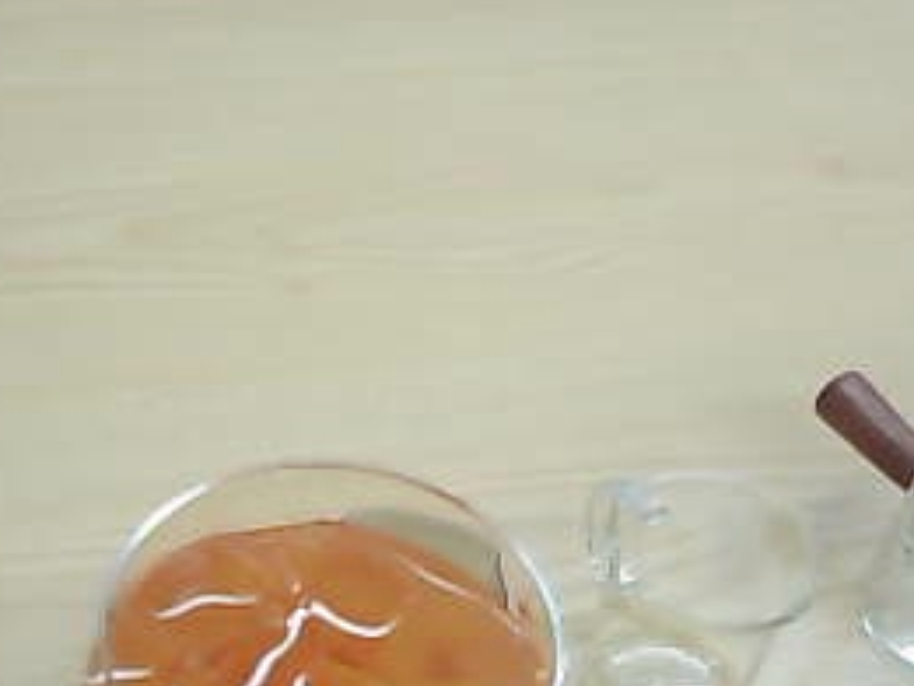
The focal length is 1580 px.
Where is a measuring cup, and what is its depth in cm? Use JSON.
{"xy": [702, 558], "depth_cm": 51.6}
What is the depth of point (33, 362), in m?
0.537
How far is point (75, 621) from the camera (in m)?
0.465
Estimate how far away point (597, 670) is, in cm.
47.7
